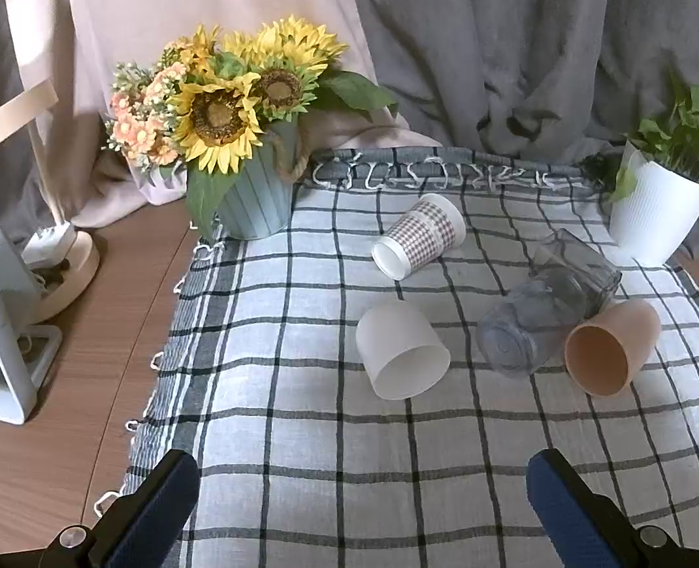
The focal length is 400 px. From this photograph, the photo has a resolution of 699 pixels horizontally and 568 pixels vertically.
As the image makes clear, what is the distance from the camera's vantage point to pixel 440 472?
288 millimetres

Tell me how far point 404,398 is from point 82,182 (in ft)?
2.115

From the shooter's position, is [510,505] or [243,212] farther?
[243,212]

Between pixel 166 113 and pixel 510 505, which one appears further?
pixel 166 113

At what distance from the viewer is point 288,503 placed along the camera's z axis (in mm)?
274

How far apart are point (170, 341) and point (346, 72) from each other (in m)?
0.398

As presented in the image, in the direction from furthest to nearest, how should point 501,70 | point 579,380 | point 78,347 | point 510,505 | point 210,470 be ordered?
point 501,70, point 78,347, point 579,380, point 210,470, point 510,505

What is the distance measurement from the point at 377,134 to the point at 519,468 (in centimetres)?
52.0

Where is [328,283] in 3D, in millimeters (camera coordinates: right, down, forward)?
(-23, -1, 456)

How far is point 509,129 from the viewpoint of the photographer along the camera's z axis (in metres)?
0.565

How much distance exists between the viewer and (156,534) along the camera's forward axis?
0.071 metres

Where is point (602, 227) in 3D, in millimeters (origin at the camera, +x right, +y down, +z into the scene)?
(390, -101, 535)

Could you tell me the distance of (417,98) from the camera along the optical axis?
0.593 meters

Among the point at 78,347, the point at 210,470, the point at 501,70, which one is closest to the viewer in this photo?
the point at 210,470

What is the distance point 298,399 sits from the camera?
345mm

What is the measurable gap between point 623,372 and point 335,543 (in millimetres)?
297

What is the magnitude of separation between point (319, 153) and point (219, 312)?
30.2cm

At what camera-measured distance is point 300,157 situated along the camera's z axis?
0.479 metres

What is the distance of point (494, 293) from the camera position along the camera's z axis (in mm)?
432

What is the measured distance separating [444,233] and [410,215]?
0.139 feet

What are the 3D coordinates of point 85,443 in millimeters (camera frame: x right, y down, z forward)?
(-266, 148, 315)

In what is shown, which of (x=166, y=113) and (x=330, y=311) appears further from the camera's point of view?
(x=330, y=311)

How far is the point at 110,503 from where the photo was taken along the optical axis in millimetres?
270
